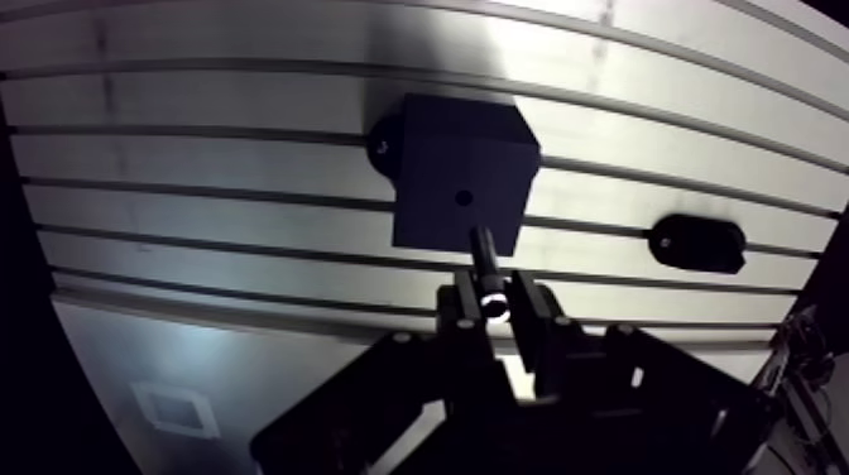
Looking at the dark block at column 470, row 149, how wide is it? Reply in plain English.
It measures about 72 millimetres.

